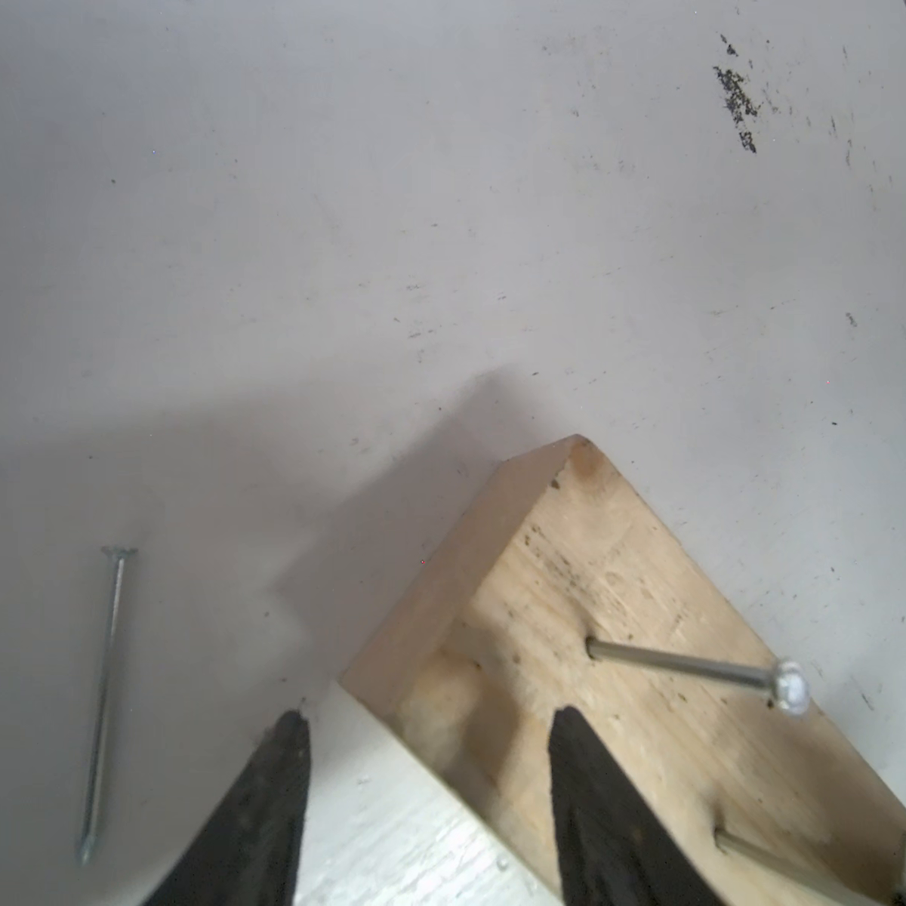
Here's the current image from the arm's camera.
Could you tell me how far to the left or right the wood block is from the fingers? Use centimetres. Return JSON. Count right as positive. Answer: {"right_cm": 3.0}
what's the forward distance to the wood block from the fingertips along the gripper's axis
Use centimetres. Return JSON. Answer: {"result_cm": 3.1}
For the tool to point directly at the wood block, does it move up or down in the camera picture? Return JSON. Answer: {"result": "up"}
